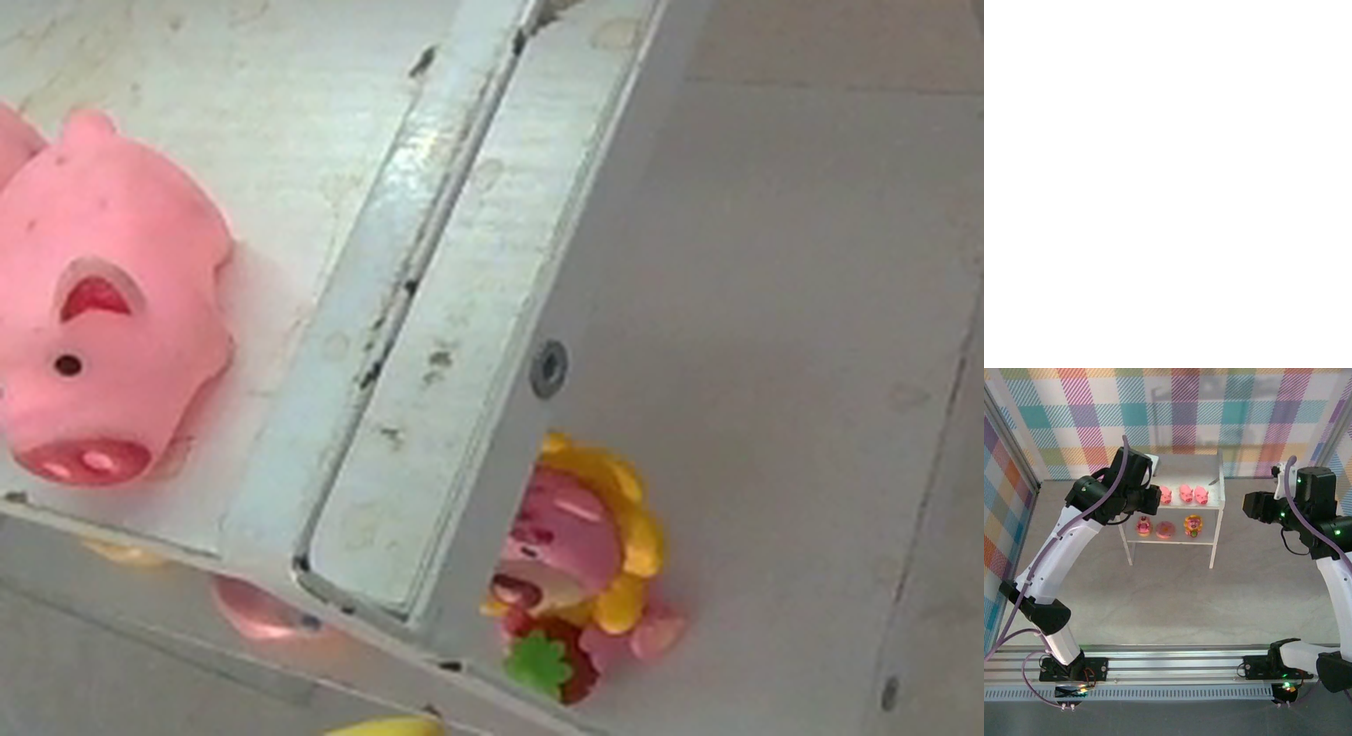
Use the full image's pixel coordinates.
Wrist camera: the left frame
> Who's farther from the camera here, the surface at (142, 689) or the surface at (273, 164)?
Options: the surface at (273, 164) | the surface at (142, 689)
the surface at (142, 689)
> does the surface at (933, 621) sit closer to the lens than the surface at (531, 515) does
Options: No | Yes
No
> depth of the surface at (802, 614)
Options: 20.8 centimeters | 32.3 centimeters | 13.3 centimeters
32.3 centimeters
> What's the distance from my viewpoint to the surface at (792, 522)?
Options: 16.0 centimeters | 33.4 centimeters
33.4 centimeters
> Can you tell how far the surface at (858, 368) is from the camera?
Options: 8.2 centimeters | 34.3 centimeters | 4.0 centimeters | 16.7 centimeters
34.3 centimeters
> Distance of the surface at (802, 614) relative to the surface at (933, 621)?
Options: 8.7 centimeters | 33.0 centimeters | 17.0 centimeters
17.0 centimeters
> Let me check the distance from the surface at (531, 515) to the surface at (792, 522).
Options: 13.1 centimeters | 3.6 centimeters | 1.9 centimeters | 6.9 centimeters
6.9 centimeters
